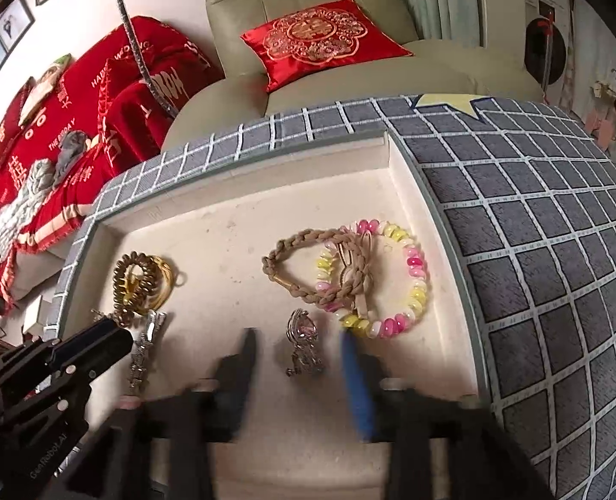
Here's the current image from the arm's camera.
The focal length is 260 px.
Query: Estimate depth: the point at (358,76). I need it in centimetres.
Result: 49.9
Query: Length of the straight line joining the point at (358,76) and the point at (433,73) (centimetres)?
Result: 17.9
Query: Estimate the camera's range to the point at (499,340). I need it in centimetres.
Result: 10.8
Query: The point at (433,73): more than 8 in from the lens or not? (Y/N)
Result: Y
